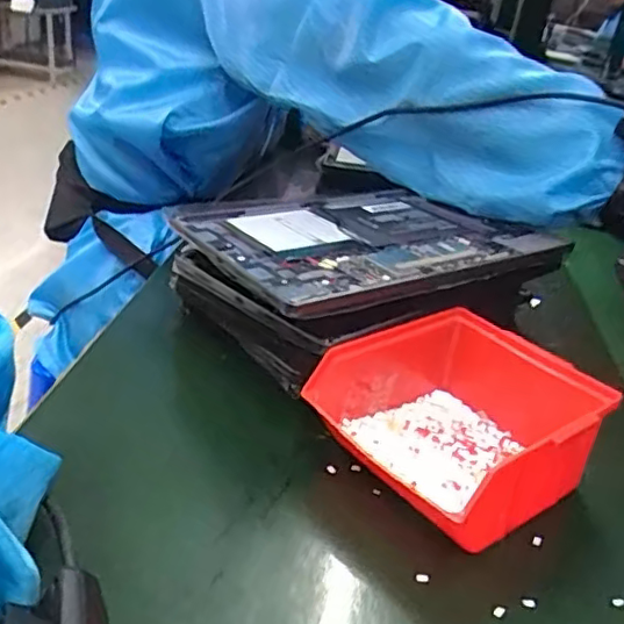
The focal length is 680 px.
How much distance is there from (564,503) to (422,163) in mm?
318

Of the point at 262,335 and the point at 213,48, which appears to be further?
the point at 213,48

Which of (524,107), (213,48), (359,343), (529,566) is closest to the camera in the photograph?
(529,566)

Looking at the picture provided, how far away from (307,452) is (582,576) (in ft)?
0.525

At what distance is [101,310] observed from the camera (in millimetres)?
807

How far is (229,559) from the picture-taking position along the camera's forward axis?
323 millimetres

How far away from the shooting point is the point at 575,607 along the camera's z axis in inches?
12.74

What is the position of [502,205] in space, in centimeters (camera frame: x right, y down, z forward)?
(15.3, -8.6, 54.4)

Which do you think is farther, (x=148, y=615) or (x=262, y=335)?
(x=262, y=335)

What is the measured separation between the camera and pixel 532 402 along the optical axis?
1.609 ft

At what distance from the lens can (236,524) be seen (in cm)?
34.4

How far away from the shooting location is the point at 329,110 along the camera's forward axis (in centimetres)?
62.1

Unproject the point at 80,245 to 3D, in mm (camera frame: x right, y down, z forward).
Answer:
(-277, -79, 814)

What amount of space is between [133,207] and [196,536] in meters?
0.544

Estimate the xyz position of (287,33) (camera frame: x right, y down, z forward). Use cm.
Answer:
(-2.3, -25.9, 63.0)

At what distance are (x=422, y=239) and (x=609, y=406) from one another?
18.8 cm

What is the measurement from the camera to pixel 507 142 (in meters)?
0.547

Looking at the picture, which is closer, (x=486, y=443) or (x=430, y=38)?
(x=486, y=443)

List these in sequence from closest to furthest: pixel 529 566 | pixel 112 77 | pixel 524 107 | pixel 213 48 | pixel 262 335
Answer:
pixel 529 566 < pixel 262 335 < pixel 524 107 < pixel 213 48 < pixel 112 77

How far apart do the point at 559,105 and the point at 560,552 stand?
0.339 metres

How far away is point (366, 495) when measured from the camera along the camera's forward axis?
1.226 ft

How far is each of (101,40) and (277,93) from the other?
256 millimetres

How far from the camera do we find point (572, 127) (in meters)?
0.519
